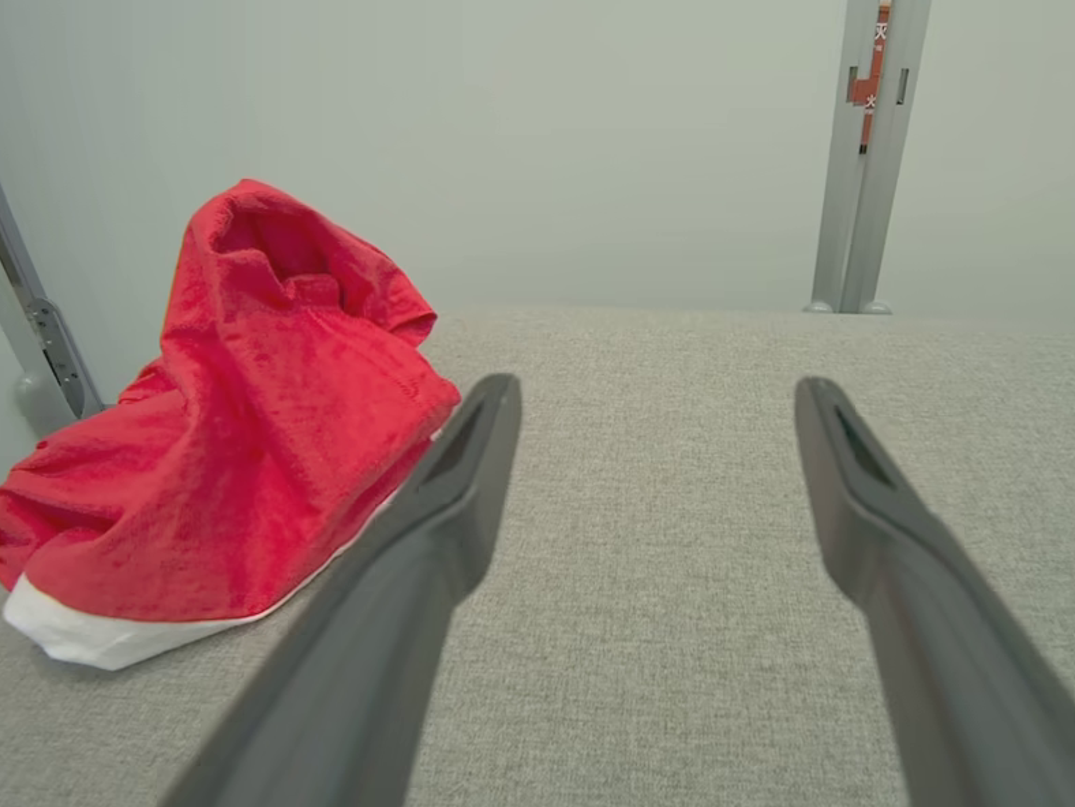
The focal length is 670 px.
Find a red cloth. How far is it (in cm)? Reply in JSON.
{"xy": [191, 497], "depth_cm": 23.2}
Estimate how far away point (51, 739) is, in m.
0.211
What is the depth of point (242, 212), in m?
0.284
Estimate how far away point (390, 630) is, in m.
0.066
